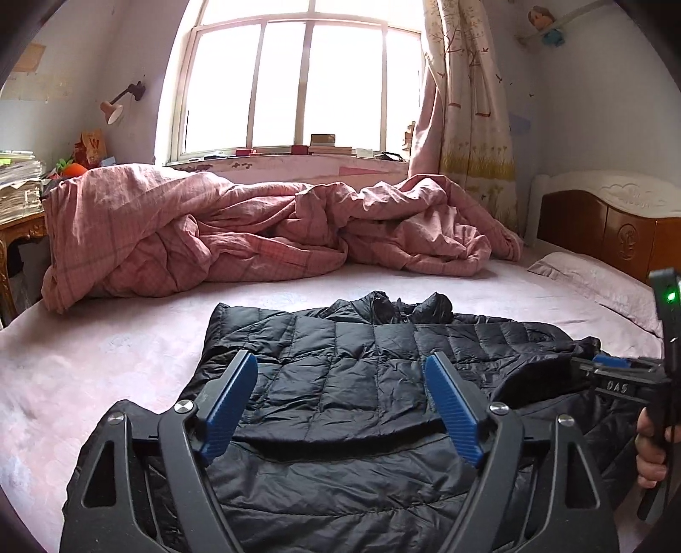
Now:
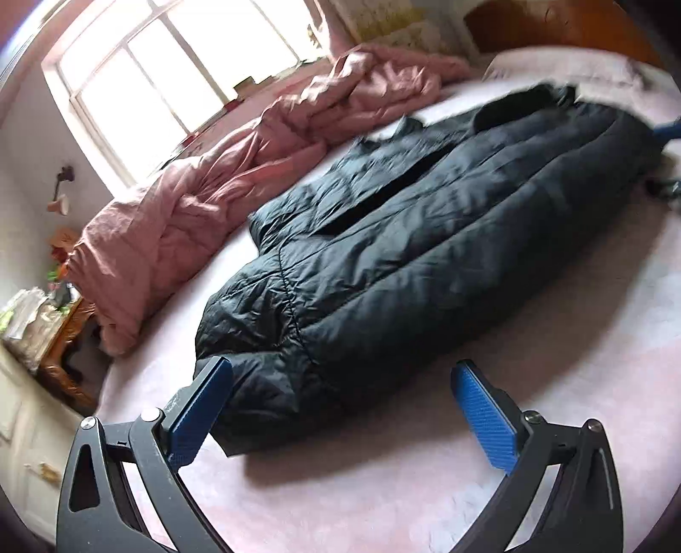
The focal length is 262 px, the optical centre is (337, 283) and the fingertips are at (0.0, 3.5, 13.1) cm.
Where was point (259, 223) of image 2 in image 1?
[219, 331]
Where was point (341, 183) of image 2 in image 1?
[323, 356]
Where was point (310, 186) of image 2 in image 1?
[295, 324]
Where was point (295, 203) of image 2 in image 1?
[266, 340]
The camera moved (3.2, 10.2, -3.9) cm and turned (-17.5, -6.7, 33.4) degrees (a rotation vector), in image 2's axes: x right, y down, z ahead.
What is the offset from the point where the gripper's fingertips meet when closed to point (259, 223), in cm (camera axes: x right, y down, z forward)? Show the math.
Same point in image 1: (219, 331)
Lens distortion: too large to triangulate
Estimated depth ≈ 31.5 cm
Right of the camera ≈ -9.9 cm
Down from the camera ≈ -7.7 cm
From the fingertips = (right, down, depth) - fingertips = (-9.9, -7.7, 31.5) - (0.0, 3.5, 13.1) = (-9.9, -11.2, 18.4) cm
Would the fingertips close on that exact spot? no
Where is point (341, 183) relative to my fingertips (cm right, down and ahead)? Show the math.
Same point in image 1: (323, 356)
Lens distortion: too large to triangulate
Estimated depth ≈ 28.7 cm
Right of the camera ≈ 0.5 cm
Down from the camera ≈ -11.5 cm
From the fingertips = (right, down, depth) - fingertips = (0.5, -11.5, 28.7) - (0.0, 3.5, 13.1) = (0.5, -15.0, 15.6) cm
Would the fingertips close on that exact spot? no
